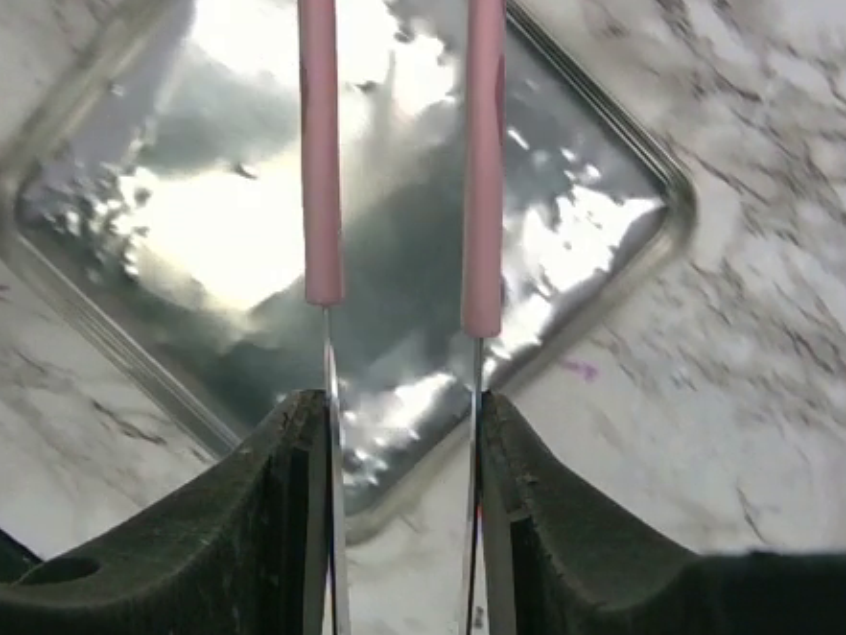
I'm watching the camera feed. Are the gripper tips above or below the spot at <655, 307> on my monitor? below
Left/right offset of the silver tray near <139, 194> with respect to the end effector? left: 3.8 inches
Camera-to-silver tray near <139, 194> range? 11.4 inches
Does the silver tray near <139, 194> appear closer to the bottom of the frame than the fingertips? no
